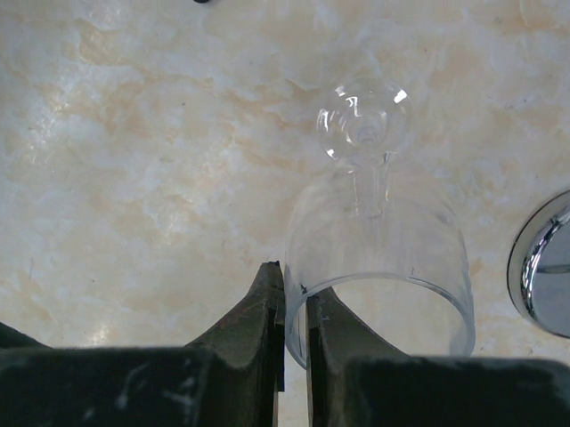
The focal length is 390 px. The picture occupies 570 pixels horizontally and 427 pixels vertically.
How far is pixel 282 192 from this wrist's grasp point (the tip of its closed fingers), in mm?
169

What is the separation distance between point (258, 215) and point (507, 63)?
23.0cm

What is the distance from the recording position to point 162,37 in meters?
0.280

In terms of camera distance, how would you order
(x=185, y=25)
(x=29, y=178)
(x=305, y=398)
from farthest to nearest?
(x=305, y=398) > (x=29, y=178) > (x=185, y=25)

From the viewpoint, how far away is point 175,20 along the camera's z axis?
0.277 metres

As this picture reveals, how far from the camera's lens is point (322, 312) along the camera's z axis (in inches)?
3.65

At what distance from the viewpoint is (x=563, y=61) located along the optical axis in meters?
0.291

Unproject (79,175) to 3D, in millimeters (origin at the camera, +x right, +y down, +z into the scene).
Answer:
(-158, -29, 306)

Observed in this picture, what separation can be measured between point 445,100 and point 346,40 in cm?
9.2

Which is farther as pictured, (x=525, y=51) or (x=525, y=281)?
(x=525, y=281)

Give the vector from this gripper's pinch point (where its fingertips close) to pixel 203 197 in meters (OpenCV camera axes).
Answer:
(-0.069, -0.035, 0.164)

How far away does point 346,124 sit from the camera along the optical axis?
300 millimetres

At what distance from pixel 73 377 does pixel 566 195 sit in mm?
386

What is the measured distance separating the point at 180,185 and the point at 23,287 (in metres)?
0.161

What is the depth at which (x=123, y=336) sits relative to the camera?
1.134ft

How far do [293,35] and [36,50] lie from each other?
183 mm

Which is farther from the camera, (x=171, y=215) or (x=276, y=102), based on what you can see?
(x=171, y=215)

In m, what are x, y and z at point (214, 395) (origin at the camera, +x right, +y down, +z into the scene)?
(-0.006, 0.016, 0.035)

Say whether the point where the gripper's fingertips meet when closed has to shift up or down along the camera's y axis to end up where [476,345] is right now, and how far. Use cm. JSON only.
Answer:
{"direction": "down", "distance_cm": 10.7}

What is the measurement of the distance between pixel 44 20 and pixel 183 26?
0.311ft

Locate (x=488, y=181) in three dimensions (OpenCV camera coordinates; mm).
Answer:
(172, -27, 316)

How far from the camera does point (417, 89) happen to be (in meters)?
0.294

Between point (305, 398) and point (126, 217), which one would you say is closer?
point (126, 217)

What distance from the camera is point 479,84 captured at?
0.964 ft

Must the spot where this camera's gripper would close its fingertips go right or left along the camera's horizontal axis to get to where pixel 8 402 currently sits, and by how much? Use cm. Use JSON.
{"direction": "left", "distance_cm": 2.7}

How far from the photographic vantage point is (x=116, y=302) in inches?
13.25

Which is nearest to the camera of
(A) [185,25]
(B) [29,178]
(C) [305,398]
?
(A) [185,25]
